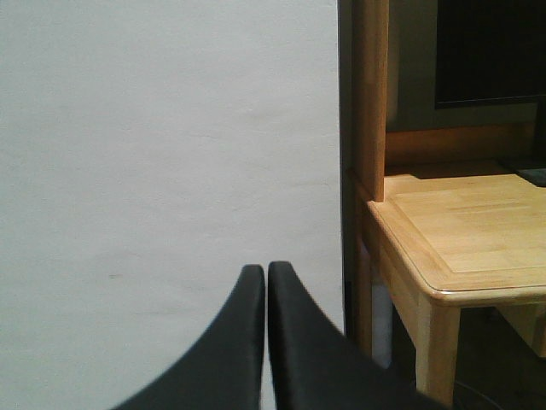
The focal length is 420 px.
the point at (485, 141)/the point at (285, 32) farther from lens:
the point at (485, 141)
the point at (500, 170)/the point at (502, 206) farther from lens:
the point at (500, 170)
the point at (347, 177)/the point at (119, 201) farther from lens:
the point at (347, 177)
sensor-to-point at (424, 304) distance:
22 inches
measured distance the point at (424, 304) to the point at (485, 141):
23 inches
